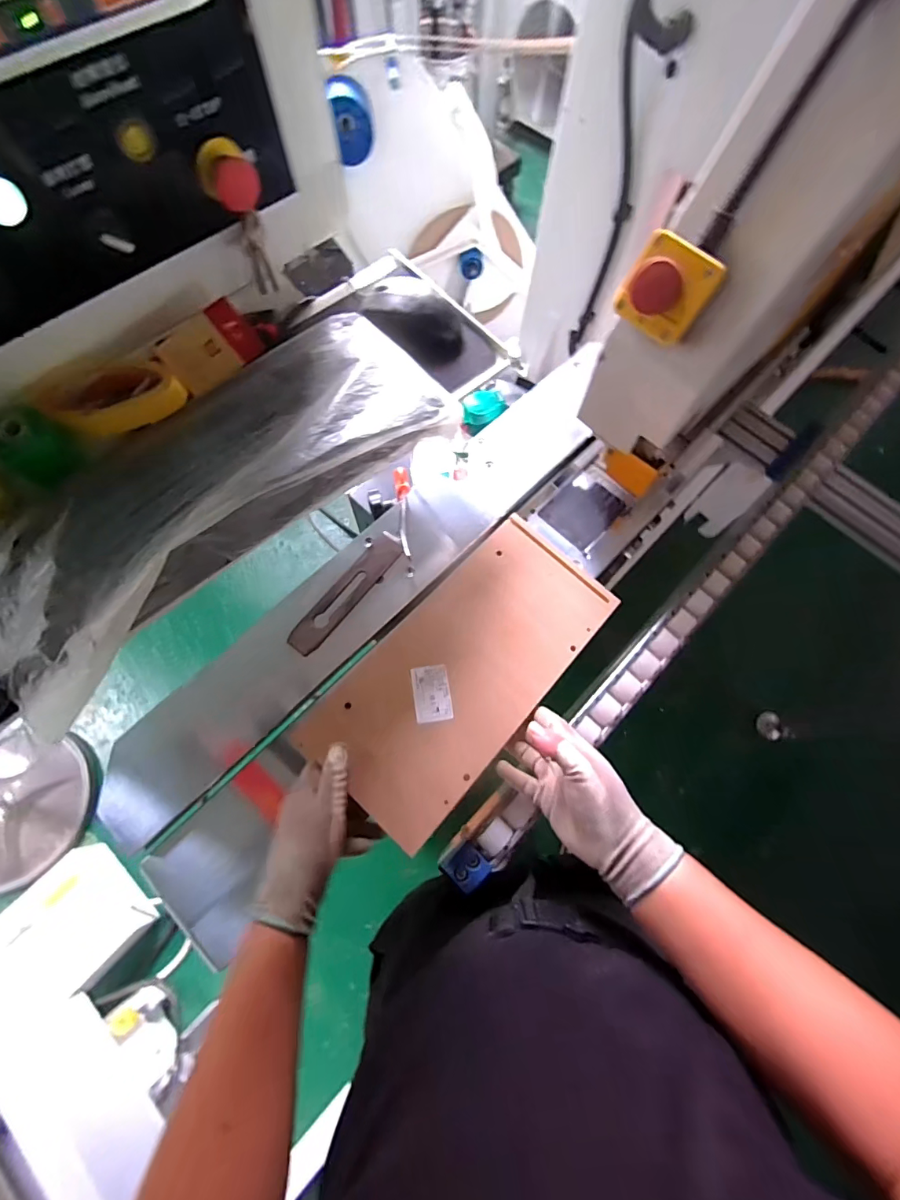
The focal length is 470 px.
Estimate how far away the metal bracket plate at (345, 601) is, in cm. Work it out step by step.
Edges: (394, 536), (295, 651)
True span ≈ 18.4 cm
Span in the image = √((394 − 295)² + (651 − 536)²) = 152 px
Depth = focal length × true span ÷ span in the image = 470 × 18.4 ÷ 152 = 56.9 cm
